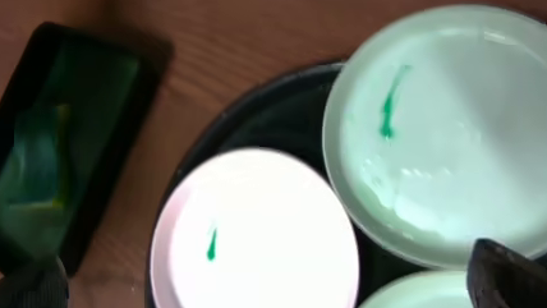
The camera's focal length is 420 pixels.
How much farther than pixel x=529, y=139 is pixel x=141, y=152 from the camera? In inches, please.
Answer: Approximately 5.8 in
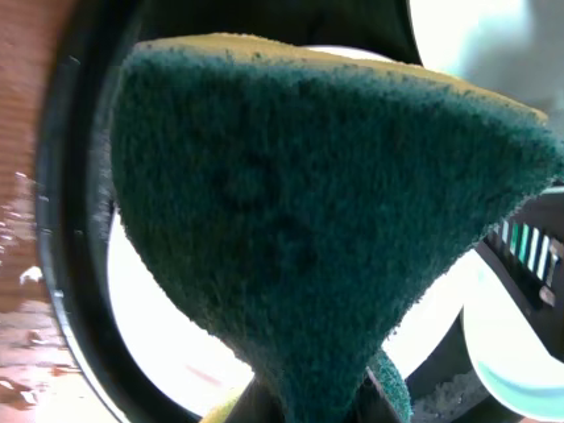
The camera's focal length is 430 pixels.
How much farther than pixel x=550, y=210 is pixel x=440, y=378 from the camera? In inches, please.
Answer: Approximately 4.7 in
